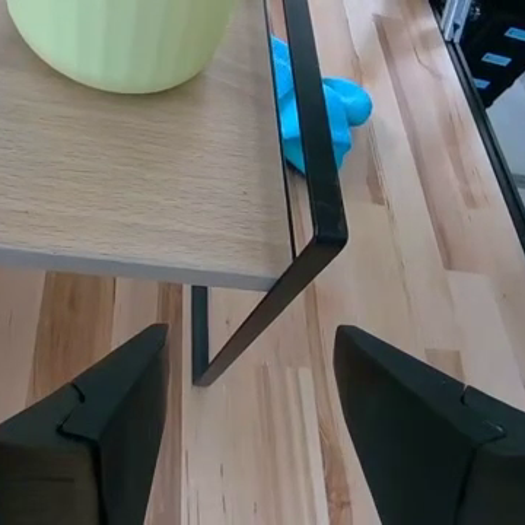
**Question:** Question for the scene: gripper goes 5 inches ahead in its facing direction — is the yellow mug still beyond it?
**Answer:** No.

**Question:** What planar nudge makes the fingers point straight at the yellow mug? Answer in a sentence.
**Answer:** Adjust 1.5 inches left and 2.8 inches up.

